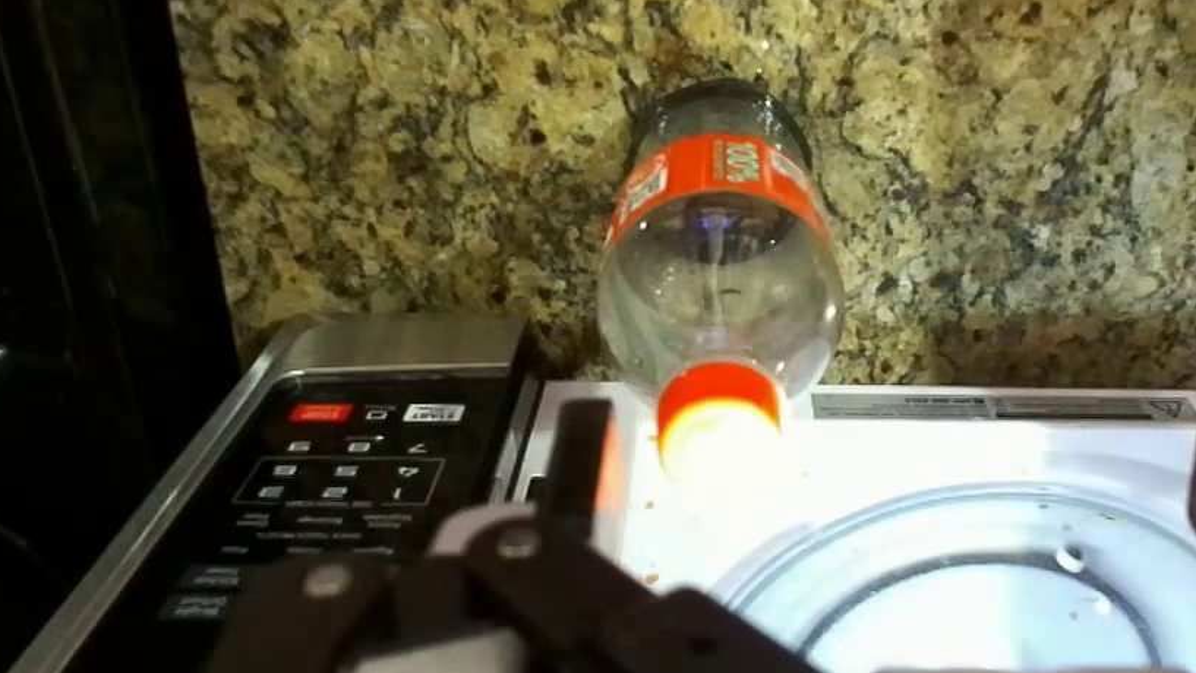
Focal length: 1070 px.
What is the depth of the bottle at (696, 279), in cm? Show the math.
Physical span ≈ 6.8 cm
Opposite edges: (599, 304), (832, 246)
Span in the image = sqrt((832 - 599)^2 + (304 - 246)^2) = 240 px
Depth = focal length * physical span / span in the image = 1070 * 6.8 / 240 = 30.3 cm
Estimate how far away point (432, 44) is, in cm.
42.0
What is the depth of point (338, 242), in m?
0.46
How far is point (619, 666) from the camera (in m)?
0.09
